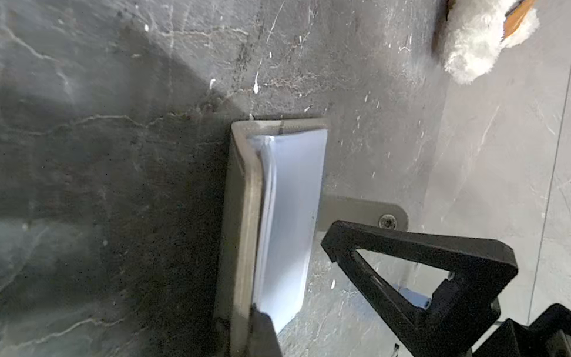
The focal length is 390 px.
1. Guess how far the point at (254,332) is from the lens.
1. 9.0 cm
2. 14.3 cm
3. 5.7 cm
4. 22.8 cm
1
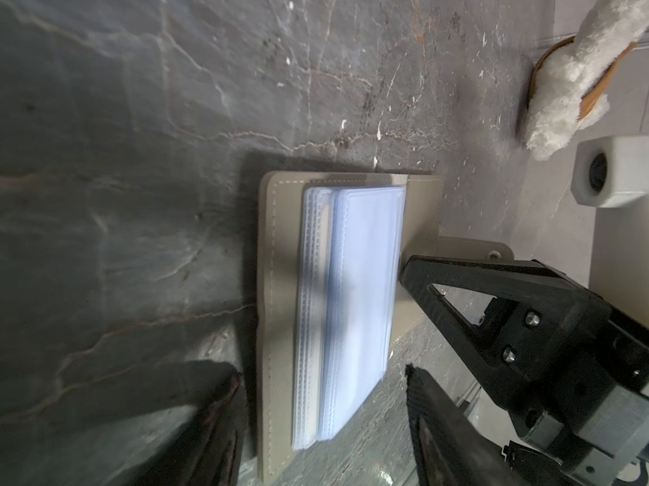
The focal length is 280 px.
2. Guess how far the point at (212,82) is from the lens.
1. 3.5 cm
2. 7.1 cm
2
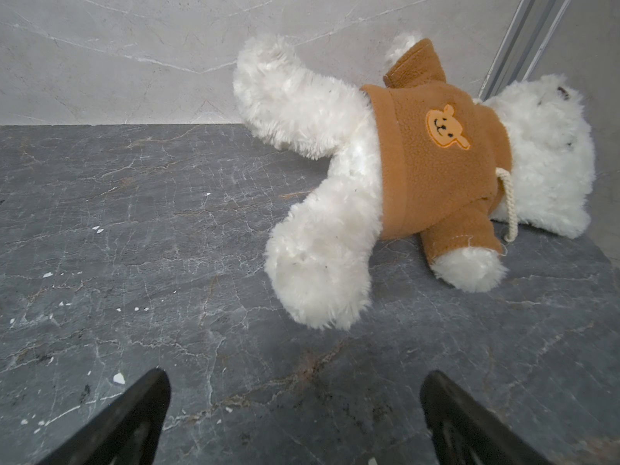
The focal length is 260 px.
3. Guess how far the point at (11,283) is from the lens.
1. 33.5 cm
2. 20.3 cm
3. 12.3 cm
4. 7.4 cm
2
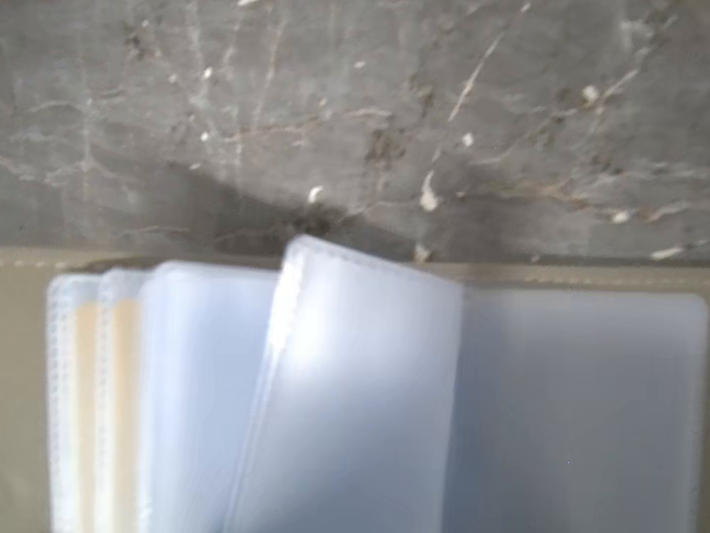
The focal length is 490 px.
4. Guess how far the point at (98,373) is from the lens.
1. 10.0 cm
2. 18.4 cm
1
